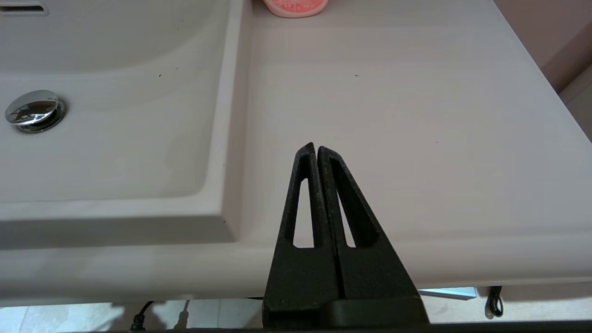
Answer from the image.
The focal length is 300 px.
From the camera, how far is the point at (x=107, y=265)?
23.5 cm
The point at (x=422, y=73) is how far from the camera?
35.6 cm
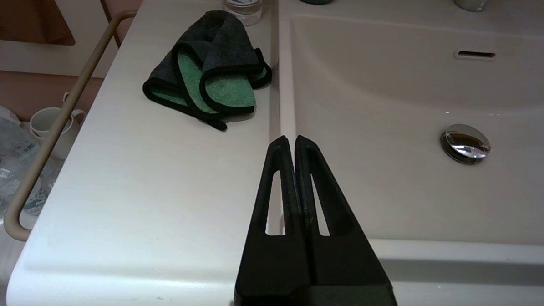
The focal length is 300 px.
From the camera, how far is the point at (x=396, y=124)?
46.3 cm
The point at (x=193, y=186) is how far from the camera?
30.5 cm
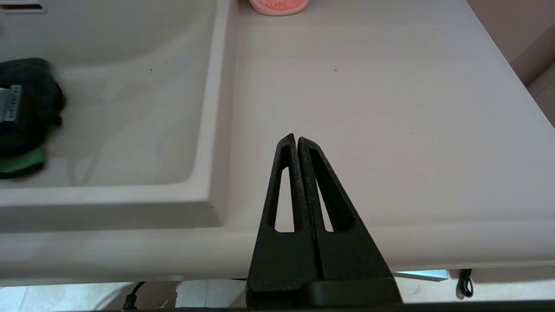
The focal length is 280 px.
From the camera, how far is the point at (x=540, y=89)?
69.8 cm
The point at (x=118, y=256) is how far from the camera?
23.2 cm
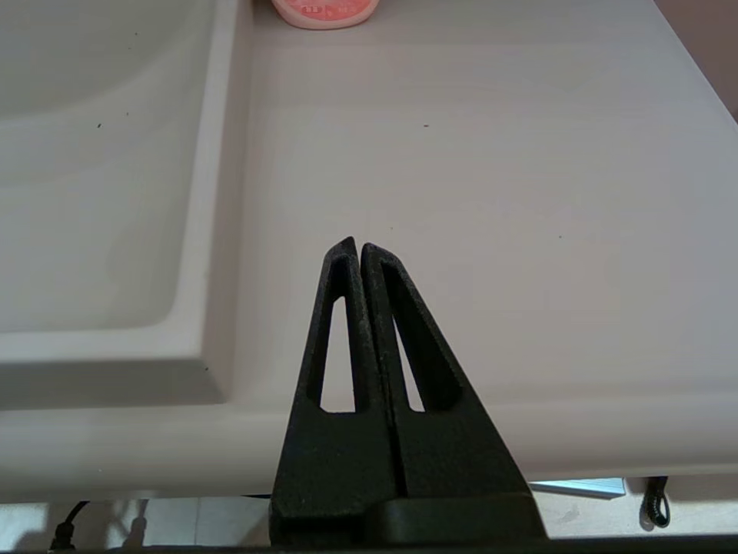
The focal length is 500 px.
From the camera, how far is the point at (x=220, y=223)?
25.7 cm
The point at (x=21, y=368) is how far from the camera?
19.6 cm
